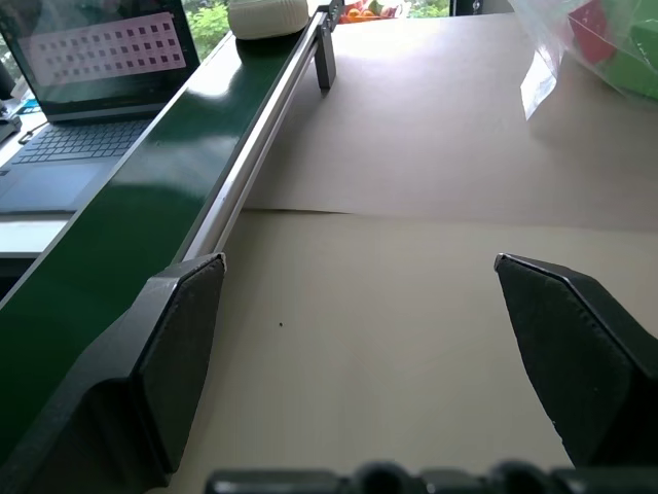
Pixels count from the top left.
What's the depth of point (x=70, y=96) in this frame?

679 millimeters

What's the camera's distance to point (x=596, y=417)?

67 millimeters

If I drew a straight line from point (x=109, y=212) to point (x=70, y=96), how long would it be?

608 millimeters

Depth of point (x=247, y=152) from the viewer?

248 millimeters

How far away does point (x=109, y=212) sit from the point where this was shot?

218 millimeters

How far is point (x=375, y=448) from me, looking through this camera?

181 millimeters

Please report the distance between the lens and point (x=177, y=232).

198 millimeters

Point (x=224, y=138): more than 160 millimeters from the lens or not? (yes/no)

yes

